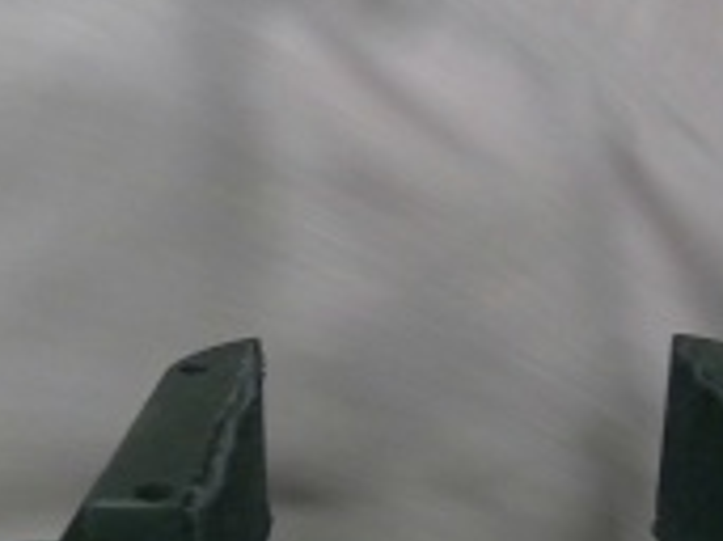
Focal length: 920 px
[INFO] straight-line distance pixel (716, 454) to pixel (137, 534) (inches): 2.2
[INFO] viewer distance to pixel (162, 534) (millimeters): 67
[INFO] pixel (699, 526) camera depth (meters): 0.092
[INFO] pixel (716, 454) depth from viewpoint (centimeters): 8.9
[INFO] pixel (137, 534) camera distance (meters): 0.067
